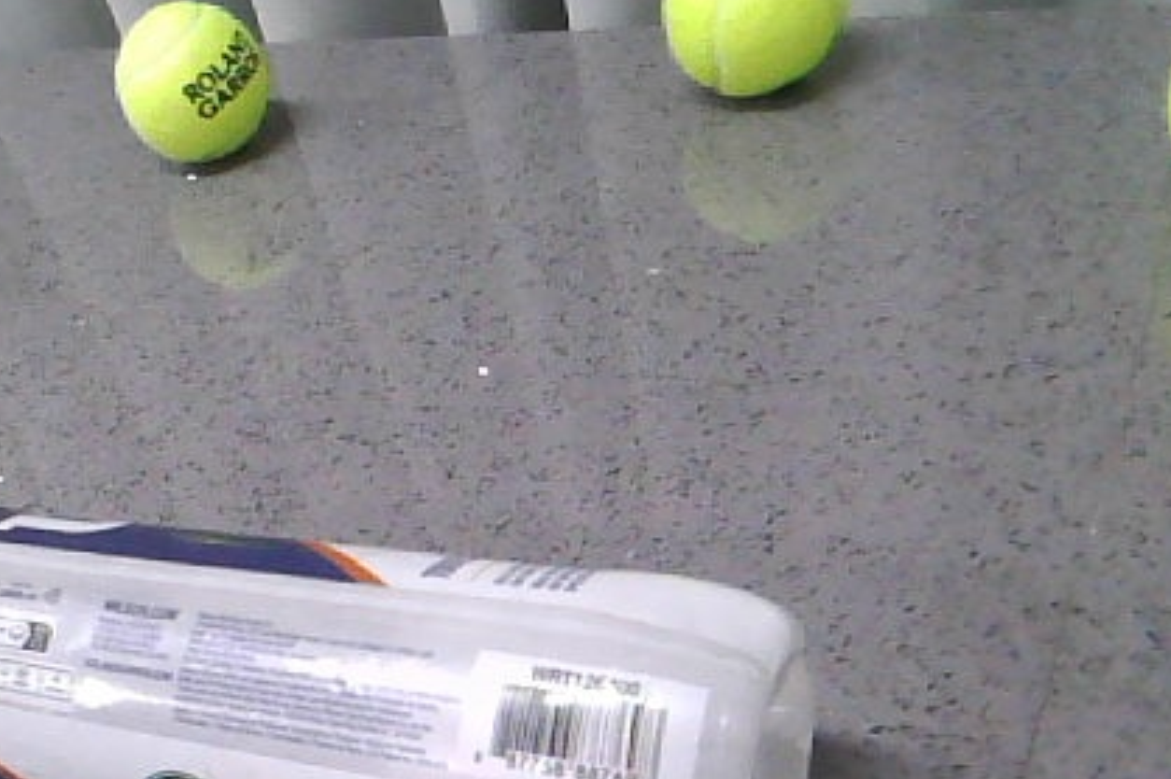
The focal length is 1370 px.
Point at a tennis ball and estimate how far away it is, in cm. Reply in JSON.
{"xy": [754, 21], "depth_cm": 48.9}
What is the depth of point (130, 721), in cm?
28.3
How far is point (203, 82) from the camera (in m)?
0.587
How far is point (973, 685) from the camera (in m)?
0.300
